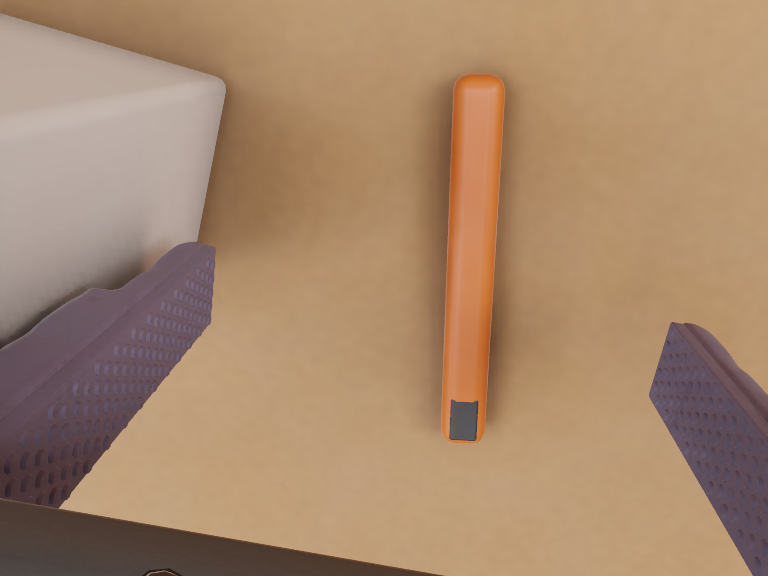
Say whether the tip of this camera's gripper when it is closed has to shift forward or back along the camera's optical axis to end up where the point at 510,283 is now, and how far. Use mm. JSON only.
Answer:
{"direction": "forward", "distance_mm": 49}

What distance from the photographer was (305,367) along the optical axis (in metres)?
0.274

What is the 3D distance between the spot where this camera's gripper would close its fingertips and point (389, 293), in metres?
0.056

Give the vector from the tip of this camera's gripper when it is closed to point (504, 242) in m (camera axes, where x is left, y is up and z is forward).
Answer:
(-0.027, 0.026, 0.044)

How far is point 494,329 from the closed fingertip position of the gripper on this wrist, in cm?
6.1

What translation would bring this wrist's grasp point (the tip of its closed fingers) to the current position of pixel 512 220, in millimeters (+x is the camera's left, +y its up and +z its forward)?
(-30, 33, 41)

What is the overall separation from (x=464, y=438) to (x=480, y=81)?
0.124 metres

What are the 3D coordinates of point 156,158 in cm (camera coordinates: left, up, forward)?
(6.1, 3.5, 19.3)

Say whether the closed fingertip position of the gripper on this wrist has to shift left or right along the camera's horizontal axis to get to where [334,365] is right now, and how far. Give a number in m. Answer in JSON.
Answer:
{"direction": "left", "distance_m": 0.033}

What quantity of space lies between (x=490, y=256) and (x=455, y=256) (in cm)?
1.2

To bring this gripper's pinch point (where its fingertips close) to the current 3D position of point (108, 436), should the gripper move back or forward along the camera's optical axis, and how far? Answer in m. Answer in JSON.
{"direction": "back", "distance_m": 0.062}

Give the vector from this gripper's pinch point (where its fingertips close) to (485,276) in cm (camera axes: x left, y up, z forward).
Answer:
(-1.9, 1.4, 3.3)

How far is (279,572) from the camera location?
0.073 metres

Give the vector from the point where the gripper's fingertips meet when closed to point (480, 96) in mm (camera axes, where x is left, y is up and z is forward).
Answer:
(-15, 68, 13)

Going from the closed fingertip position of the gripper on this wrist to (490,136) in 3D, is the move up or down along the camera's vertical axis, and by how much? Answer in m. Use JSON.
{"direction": "up", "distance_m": 0.057}

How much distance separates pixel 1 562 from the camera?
0.069 m

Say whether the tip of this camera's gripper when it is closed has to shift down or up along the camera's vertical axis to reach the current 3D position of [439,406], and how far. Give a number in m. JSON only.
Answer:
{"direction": "down", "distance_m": 0.035}

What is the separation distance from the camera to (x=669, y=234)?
0.246m

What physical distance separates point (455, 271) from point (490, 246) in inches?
0.56

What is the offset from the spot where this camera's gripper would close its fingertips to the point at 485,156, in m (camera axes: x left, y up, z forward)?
(-0.017, 0.051, 0.019)
